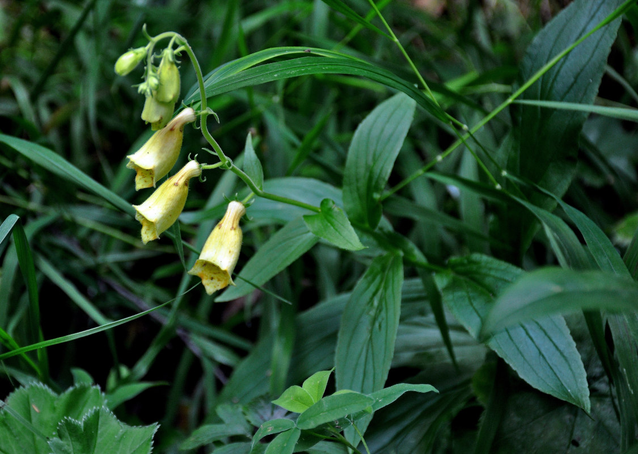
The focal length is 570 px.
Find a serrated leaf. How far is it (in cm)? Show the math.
Location: (520, 341)
Opposite edges: (450, 263), (588, 402)
Size in pixels = √((588 - 450)² + (402 - 263)²) = 196 px
Actual size ≈ 8.0 cm
Distance = focal length · actual size / size in pixels = 570 · 8.0 / 196 = 23.3 cm
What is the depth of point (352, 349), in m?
0.253
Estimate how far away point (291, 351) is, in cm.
30.4
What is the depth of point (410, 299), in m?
0.312
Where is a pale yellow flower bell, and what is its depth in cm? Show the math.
Location: (220, 251)
Opposite edges: (206, 292), (239, 202)
Size in pixels = √((239 - 206)² + (292 - 202)²) = 96 px
Actual size ≈ 4.0 cm
Distance = focal length · actual size / size in pixels = 570 · 4.0 / 96 = 23.8 cm
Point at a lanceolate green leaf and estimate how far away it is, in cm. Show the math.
Location: (321, 68)
Opposite edges: (193, 97), (443, 112)
Size in pixels = √((443 - 193)² + (112 - 97)²) = 250 px
Actual size ≈ 10.1 cm
Distance = focal length · actual size / size in pixels = 570 · 10.1 / 250 = 23.0 cm
